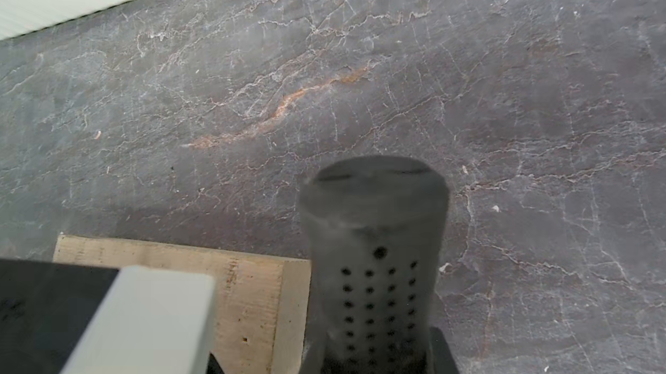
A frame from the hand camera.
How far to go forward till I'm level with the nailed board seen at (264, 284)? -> Approximately 10.4 cm
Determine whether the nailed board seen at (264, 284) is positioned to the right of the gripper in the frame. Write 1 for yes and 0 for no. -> 0
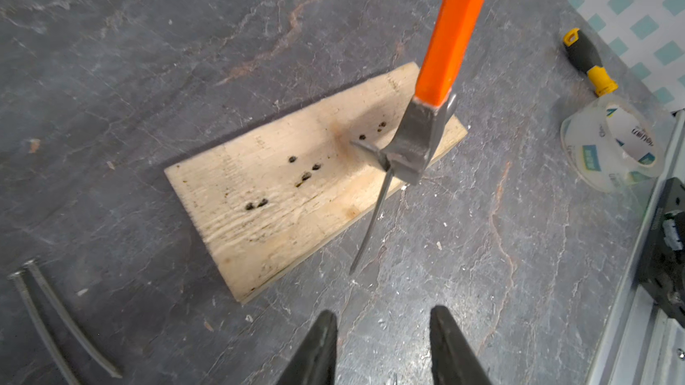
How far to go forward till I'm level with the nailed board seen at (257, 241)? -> Approximately 5.6 cm
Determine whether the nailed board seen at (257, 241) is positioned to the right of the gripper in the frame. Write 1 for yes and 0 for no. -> 0
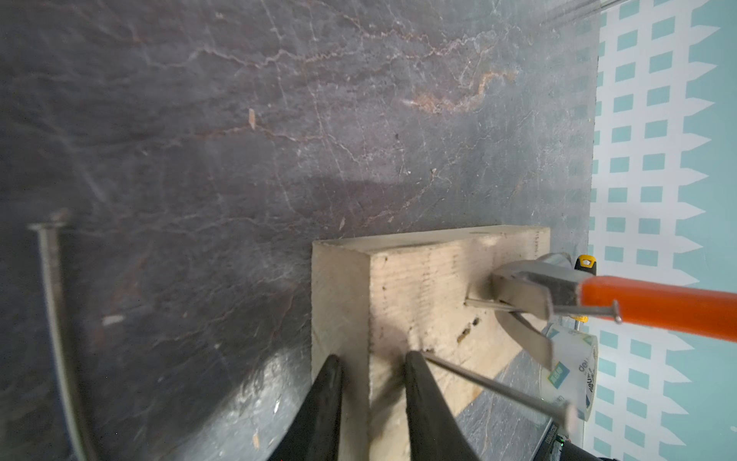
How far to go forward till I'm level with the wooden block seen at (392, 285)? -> Approximately 0.8 cm
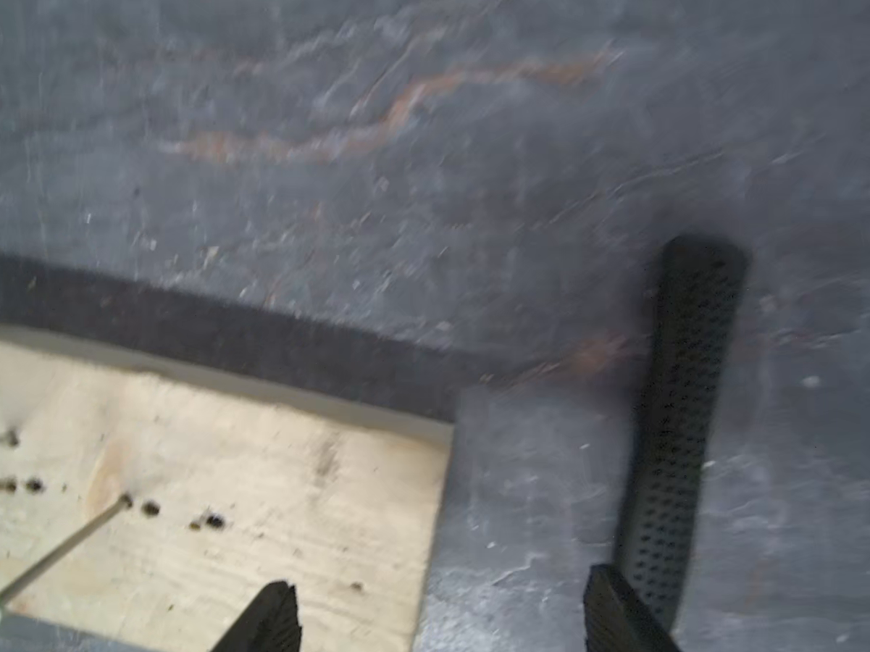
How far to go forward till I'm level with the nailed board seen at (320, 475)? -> Approximately 5.6 cm
